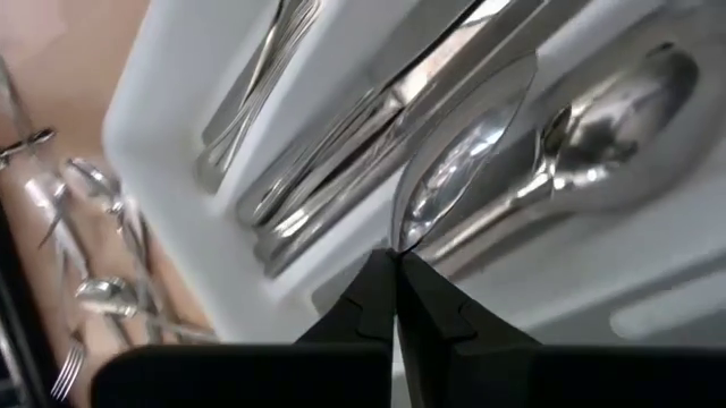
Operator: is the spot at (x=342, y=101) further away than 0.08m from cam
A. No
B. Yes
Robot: B
